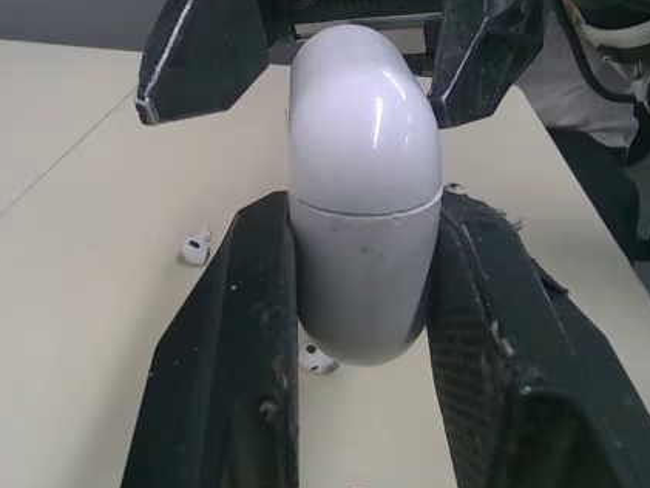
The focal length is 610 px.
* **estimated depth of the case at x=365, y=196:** 3 inches
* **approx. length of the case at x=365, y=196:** 2 inches
